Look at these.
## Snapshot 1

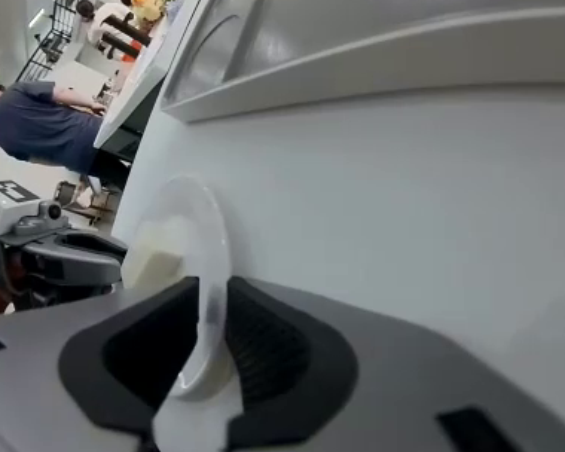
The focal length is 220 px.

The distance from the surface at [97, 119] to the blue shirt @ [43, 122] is 13.3 in.
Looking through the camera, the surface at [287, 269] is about 4.2 in away.
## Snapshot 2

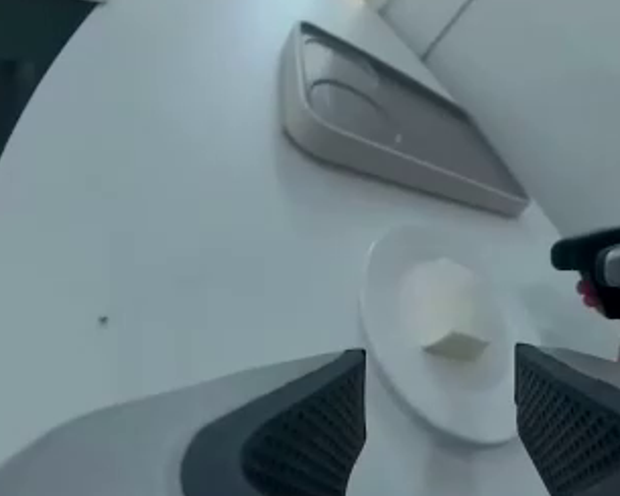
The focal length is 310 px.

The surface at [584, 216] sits 17.8 in from the camera.
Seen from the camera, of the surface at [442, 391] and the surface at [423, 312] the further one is the surface at [423, 312].
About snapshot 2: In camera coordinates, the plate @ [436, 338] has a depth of 6.2 in.
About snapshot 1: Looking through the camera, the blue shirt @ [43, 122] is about 27.7 in away.
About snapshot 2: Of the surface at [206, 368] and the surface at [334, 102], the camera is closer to the surface at [206, 368].
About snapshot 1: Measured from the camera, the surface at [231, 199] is 5.5 in away.
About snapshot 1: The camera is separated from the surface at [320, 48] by 3.7 in.
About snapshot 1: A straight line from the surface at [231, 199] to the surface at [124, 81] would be 41.8 in long.
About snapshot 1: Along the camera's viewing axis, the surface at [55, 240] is 6.2 in out.
